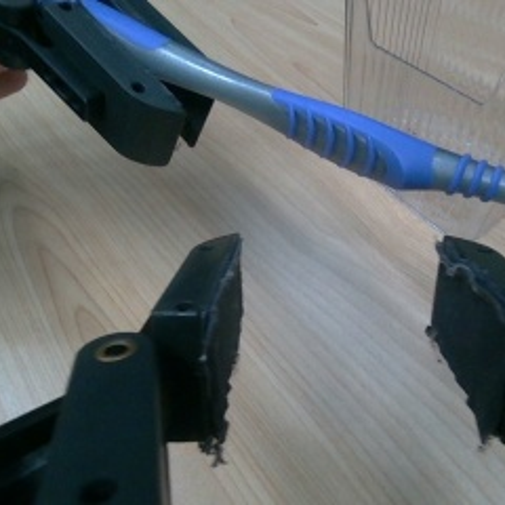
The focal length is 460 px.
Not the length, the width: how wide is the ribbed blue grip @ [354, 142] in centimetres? Around 1.1 cm
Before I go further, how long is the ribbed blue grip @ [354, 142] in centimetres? Around 3.3 cm
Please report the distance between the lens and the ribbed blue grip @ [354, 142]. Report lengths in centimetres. Around 9.2 cm
